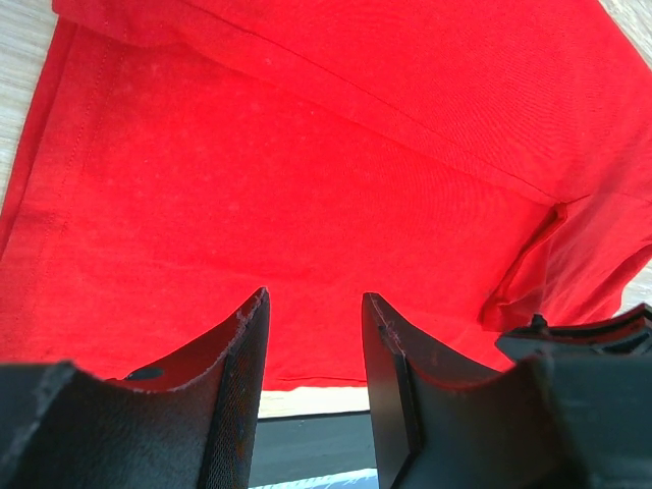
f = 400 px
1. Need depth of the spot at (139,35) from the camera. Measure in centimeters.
It's about 15.9 centimeters away.
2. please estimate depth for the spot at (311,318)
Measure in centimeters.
Estimated at 30.7 centimeters.
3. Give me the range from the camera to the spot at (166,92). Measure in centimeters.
The depth is 18.3 centimeters.
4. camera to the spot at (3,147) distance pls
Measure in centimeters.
It's 17.1 centimeters away.
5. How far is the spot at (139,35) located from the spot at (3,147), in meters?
I'd say 0.078 meters.
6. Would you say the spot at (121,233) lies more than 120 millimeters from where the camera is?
Yep.
